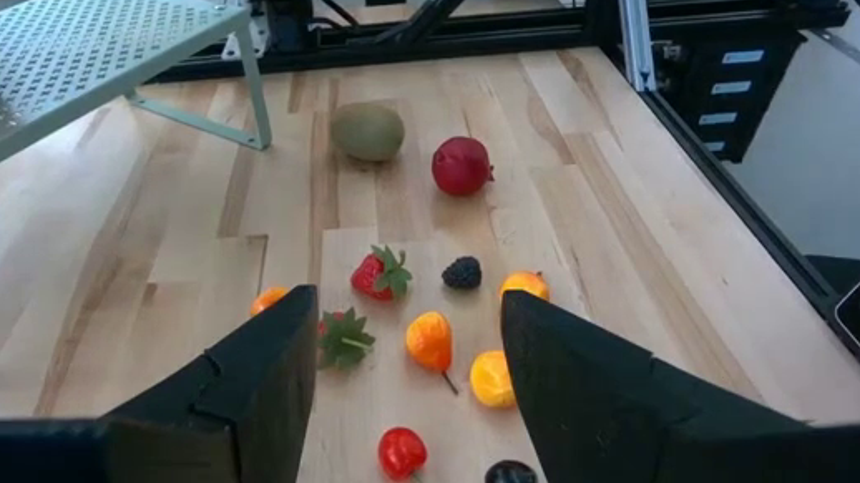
Q: Treating the picture as a map oriented with south at the top, which is further south: the dark berry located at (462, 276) or the red fruit located at (462, 170)?
A: the red fruit
Q: Would a line sliding down from the top of the photo reach the dark berry before the red fruit located at (462, 170)?
A: no
